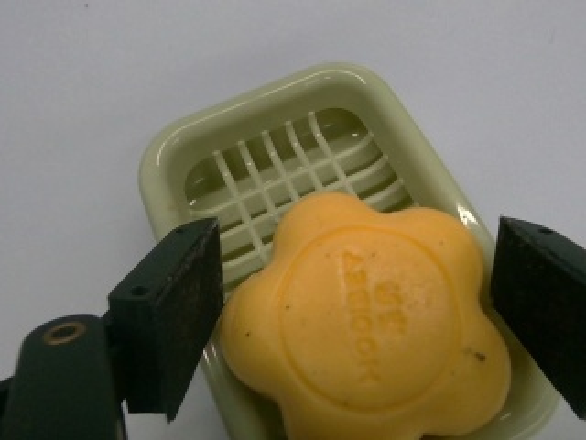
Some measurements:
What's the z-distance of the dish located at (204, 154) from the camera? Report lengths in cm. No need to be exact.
13 centimeters
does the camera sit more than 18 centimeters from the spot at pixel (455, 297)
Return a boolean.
False
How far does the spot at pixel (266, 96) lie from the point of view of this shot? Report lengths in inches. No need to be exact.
5 inches
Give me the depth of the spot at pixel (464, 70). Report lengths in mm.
167 millimeters
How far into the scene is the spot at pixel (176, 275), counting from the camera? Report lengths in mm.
72 millimeters
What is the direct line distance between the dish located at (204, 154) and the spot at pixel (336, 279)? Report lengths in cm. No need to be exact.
7 centimeters
